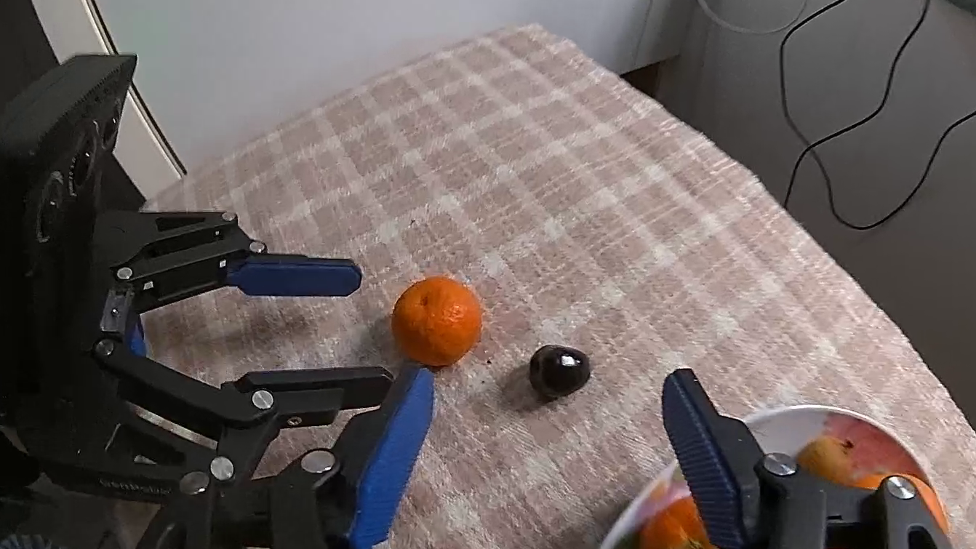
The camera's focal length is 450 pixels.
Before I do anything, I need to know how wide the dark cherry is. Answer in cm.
2.6 cm
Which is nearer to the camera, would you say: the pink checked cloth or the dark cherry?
the dark cherry
